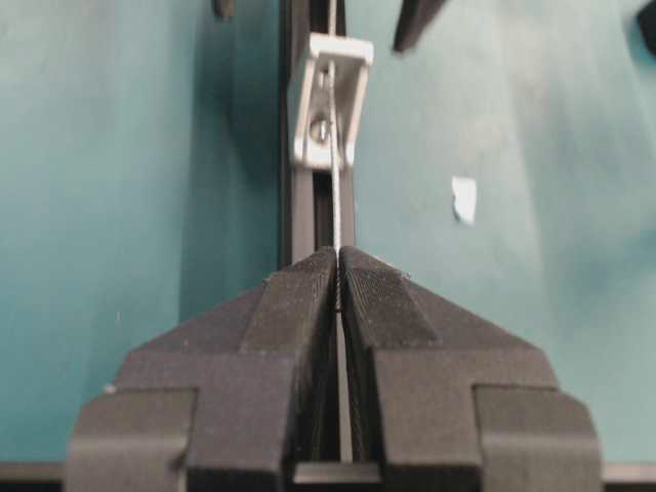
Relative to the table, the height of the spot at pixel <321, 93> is 5 cm.
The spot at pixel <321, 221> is 3 cm above the table.
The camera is 21 cm above the table.
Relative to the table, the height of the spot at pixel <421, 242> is 0 cm.
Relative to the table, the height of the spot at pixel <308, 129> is 4 cm.
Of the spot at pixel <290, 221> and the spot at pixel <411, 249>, the spot at pixel <411, 249> is lower.
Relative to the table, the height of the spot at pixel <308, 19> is 4 cm.
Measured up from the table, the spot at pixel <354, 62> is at 6 cm.
